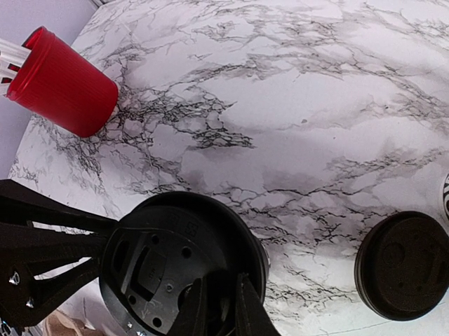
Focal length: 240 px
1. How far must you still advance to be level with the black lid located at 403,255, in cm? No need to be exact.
3
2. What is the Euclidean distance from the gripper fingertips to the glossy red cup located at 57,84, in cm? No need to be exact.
29
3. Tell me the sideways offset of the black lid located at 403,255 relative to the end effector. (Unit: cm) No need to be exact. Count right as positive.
13
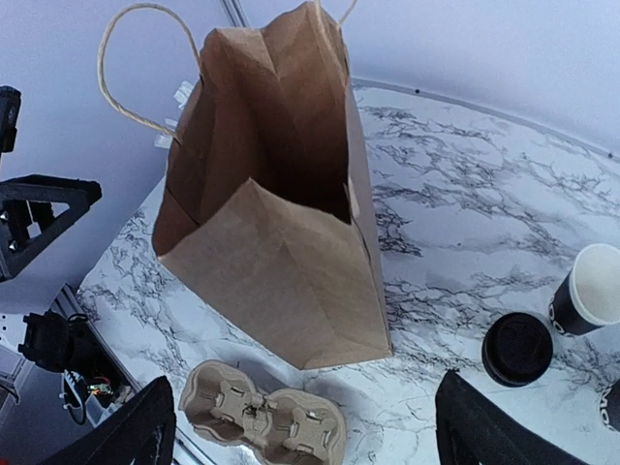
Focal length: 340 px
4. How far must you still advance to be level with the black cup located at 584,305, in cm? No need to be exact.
12
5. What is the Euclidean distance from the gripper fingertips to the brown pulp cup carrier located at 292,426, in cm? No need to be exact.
32
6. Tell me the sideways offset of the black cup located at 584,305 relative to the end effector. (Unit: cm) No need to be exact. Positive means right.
27
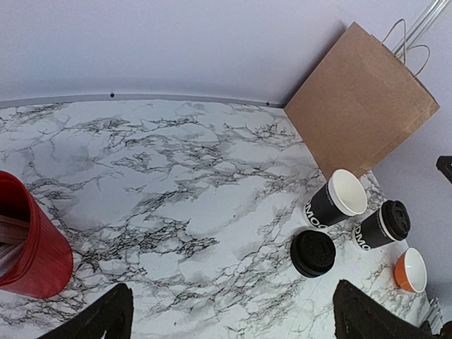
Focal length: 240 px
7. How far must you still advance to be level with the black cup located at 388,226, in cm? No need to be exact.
24
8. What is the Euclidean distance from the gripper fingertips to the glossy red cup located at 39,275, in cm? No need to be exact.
21
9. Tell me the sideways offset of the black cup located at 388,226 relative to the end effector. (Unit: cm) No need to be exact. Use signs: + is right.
30
